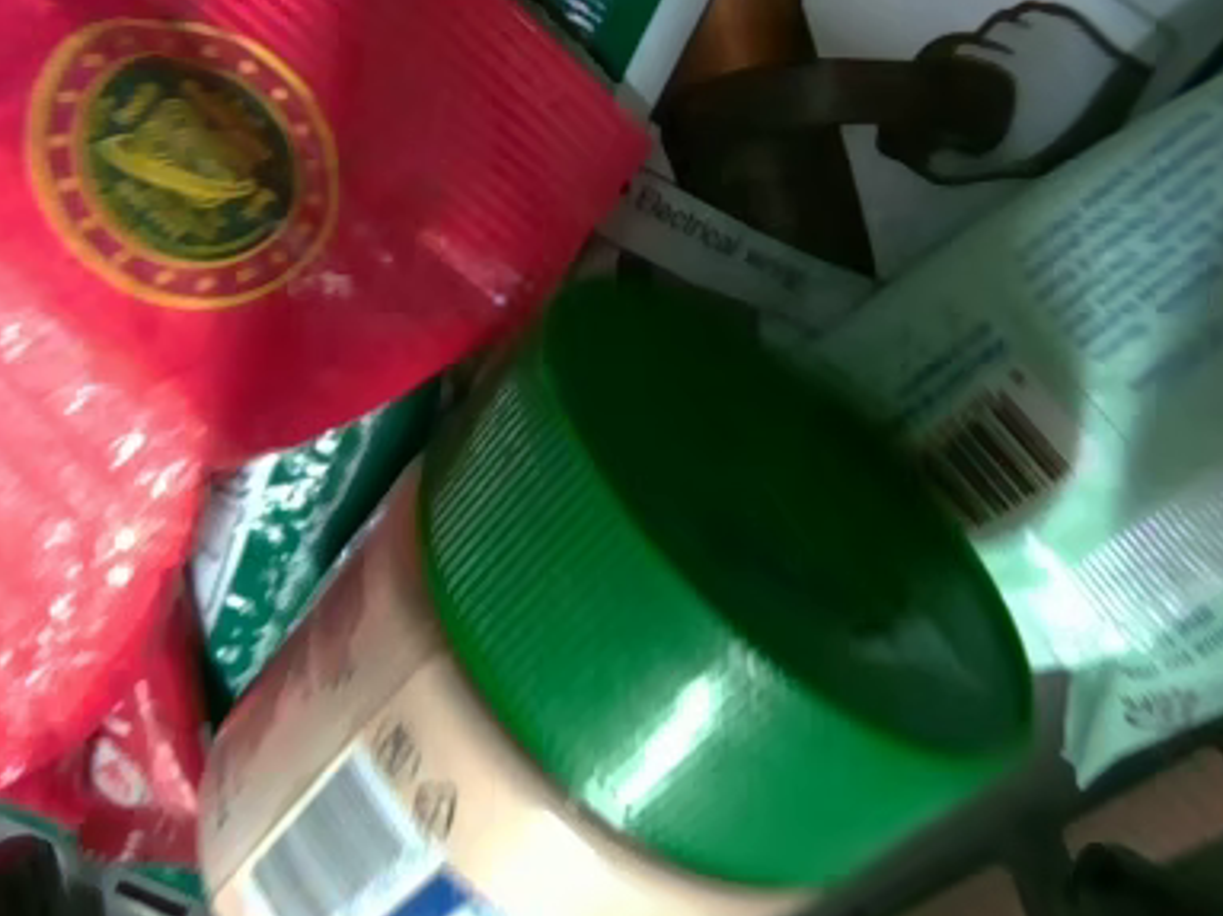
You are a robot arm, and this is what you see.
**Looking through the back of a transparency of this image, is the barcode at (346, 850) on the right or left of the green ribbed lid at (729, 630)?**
right

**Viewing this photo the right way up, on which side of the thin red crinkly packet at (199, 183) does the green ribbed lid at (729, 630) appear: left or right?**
right

